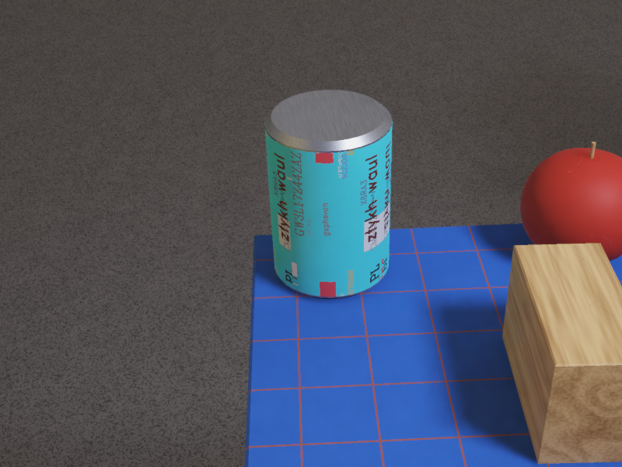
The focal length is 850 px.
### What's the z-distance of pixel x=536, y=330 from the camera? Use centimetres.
41.1 cm

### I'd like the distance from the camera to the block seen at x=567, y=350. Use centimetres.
38.5 cm

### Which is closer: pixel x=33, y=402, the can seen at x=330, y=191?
the can seen at x=330, y=191

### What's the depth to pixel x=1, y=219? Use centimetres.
228.2 cm

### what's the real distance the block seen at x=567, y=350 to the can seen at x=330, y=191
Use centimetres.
15.9 cm

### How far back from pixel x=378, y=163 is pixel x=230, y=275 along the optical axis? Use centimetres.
156.4 cm

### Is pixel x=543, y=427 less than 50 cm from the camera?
yes

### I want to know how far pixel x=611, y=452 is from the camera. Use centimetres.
41.0 cm

